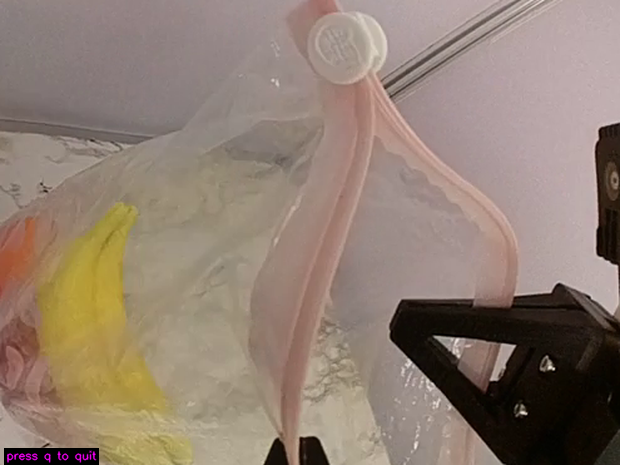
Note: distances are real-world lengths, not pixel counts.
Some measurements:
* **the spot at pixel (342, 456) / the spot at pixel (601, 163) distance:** 23.1 in
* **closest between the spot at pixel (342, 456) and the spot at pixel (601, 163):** the spot at pixel (601, 163)
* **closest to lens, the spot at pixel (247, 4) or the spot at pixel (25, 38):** the spot at pixel (25, 38)
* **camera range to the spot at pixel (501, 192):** 23.4 in
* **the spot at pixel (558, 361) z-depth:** 5.1 in
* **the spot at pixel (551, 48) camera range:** 21.2 in
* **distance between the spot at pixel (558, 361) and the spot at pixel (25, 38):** 19.6 in
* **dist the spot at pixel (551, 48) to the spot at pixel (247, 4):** 18.0 in
